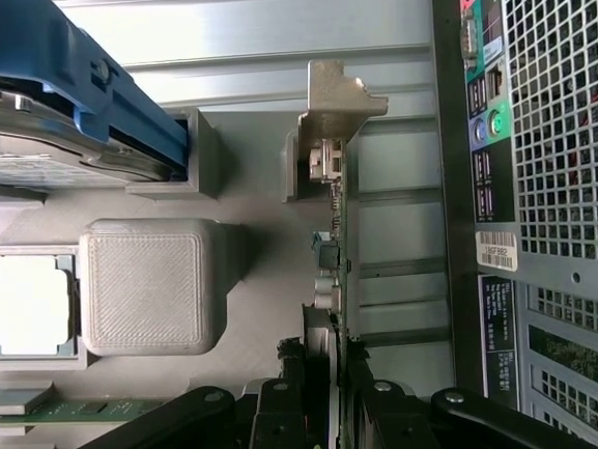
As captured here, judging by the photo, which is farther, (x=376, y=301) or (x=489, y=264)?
(x=376, y=301)

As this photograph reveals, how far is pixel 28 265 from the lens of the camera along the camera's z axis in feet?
0.671

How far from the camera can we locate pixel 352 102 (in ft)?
0.364

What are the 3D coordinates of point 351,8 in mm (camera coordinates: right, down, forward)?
(29, -119, 228)

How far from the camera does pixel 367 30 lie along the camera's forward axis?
0.228m

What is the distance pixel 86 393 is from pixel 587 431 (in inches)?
9.55

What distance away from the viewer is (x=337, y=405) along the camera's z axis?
0.147m

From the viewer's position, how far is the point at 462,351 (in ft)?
0.705

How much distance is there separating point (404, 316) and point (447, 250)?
45 millimetres

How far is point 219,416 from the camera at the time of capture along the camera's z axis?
3.65 inches

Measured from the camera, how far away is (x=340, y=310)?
0.505 ft

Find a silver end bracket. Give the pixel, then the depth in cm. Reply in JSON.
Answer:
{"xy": [339, 96], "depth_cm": 11.1}

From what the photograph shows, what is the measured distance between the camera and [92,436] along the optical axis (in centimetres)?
22.0

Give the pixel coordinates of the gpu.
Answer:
[342, 244]

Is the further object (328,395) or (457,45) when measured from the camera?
(457,45)

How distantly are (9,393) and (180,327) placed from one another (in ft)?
0.627

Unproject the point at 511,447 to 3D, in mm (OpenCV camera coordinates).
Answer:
(44, 46, 83)

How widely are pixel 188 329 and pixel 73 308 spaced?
0.158 meters

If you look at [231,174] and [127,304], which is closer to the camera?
[127,304]
